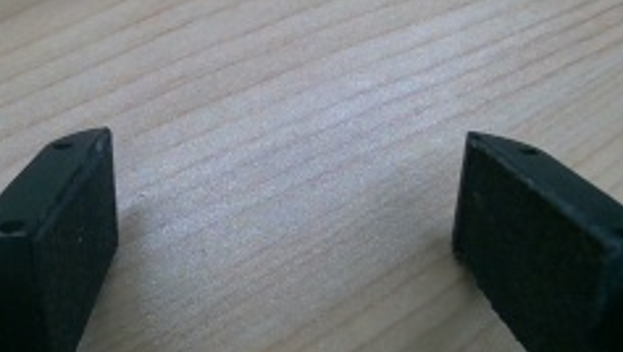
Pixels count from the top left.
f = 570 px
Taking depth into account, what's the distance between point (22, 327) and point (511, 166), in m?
0.088
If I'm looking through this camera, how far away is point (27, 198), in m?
0.077
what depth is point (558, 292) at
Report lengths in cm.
9.6
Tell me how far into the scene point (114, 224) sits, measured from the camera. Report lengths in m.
0.125
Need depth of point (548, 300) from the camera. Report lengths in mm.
99
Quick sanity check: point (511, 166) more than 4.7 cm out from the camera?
yes
